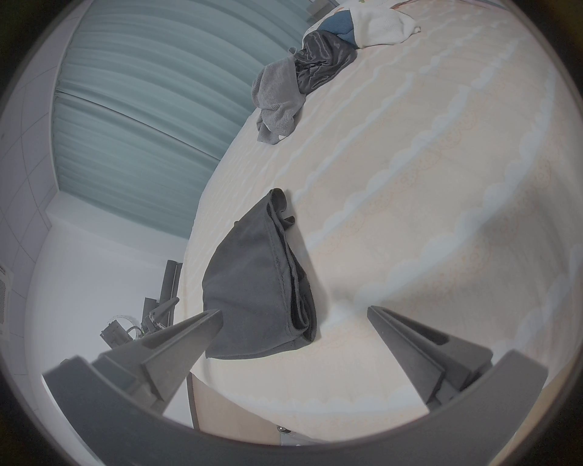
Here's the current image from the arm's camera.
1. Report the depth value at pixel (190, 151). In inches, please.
52.2 in
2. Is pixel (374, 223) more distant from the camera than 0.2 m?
No
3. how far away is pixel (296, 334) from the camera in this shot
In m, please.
0.119 m
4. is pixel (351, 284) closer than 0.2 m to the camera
Yes
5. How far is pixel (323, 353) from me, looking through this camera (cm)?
11.4 cm
